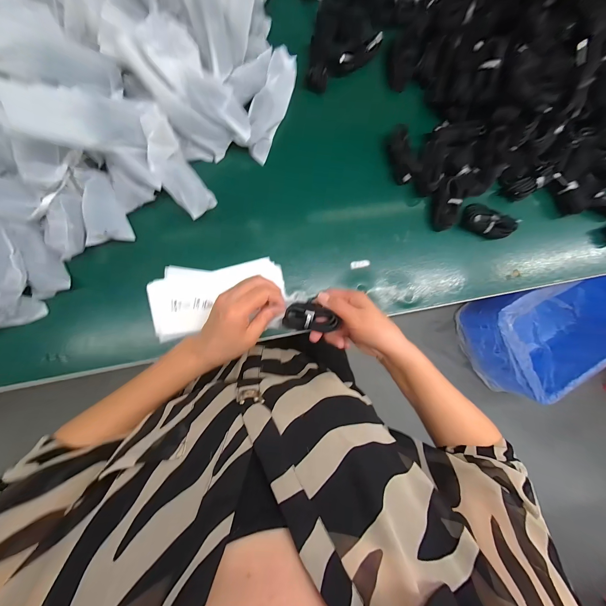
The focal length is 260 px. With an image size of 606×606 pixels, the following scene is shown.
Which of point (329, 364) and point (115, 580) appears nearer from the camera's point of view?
point (115, 580)

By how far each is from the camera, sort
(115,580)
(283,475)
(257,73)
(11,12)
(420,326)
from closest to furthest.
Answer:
(115,580)
(283,475)
(11,12)
(257,73)
(420,326)

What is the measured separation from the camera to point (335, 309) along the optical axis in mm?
331

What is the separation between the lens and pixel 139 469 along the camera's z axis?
19.2cm

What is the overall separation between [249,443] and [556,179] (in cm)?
60.2

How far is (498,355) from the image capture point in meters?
1.01

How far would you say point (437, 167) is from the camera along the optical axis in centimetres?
39.7

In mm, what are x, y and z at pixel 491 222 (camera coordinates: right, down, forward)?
(292, -125, 399)

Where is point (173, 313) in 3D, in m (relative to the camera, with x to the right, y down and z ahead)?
(-0.177, 0.014, 0.354)

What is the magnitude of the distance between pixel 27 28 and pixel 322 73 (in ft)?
1.09

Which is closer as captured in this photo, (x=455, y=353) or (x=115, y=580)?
(x=115, y=580)

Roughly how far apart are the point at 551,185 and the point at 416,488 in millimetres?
524

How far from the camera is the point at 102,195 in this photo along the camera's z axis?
0.32 metres

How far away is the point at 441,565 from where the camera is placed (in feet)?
0.56

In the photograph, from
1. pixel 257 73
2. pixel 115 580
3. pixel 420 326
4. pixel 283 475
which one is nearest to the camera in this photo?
pixel 115 580

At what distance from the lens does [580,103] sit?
1.200 ft

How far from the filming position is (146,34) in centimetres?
27.4

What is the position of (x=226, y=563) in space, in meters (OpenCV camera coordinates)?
(-0.043, 0.146, 0.145)

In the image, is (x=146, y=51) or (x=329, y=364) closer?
(x=146, y=51)

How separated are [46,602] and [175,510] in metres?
0.07

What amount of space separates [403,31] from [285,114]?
0.783 feet

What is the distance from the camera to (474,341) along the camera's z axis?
1.11m

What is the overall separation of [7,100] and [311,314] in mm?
344
